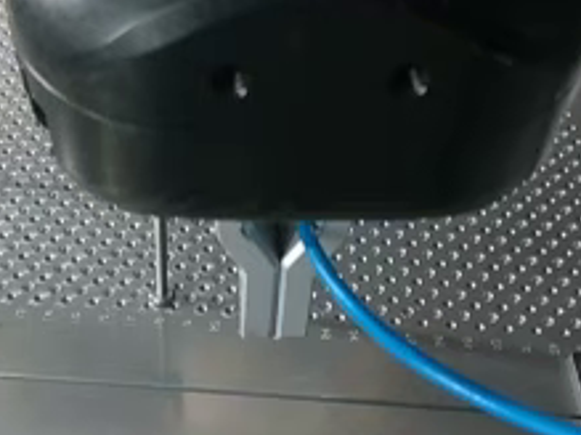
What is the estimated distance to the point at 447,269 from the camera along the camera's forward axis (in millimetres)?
637

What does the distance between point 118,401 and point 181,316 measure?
8.3 centimetres

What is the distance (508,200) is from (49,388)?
0.408 meters

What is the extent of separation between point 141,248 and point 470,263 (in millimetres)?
256

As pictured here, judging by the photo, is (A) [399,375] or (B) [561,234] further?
(B) [561,234]

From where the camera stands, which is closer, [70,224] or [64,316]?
[64,316]

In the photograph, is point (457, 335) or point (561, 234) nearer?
point (457, 335)

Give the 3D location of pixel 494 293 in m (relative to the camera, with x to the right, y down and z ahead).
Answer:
(0.153, 0.058, 0.624)

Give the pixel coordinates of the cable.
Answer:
(468,393)

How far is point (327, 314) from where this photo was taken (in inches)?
23.30

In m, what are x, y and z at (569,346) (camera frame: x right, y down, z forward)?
(0.197, 0.092, 0.595)

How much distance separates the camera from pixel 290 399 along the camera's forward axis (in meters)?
0.536

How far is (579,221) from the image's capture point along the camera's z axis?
690mm

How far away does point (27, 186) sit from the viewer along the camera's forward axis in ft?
2.146

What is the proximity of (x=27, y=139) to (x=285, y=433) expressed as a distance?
0.358 m

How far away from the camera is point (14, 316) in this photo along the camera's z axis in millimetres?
560

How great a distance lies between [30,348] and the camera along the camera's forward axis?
542 millimetres

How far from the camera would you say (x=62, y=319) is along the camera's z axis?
56.3 cm
